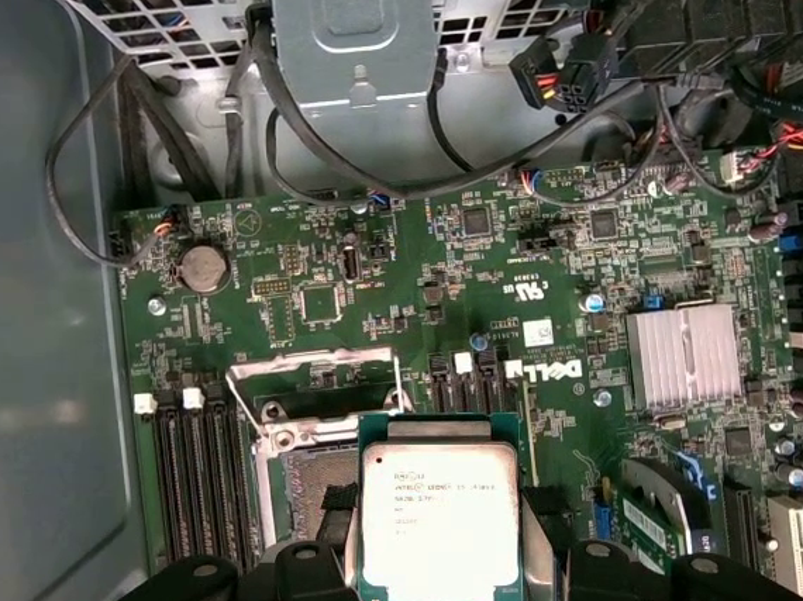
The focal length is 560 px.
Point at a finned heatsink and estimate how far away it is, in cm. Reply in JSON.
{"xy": [682, 348], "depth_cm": 24.3}
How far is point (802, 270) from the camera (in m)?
0.246
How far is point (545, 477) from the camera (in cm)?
25.3
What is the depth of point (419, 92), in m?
0.170
